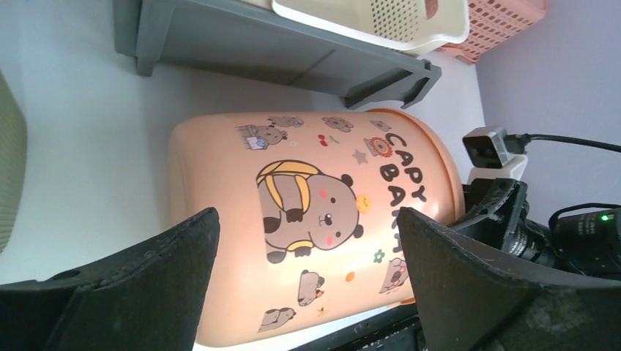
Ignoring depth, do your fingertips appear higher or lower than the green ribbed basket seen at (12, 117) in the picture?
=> lower
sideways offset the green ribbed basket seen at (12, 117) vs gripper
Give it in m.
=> 0.269 m to the left
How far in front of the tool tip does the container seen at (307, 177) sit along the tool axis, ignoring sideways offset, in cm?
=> about 6.7 cm
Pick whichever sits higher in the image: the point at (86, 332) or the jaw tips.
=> the jaw tips
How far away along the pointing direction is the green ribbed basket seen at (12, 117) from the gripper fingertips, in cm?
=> about 14.0 cm
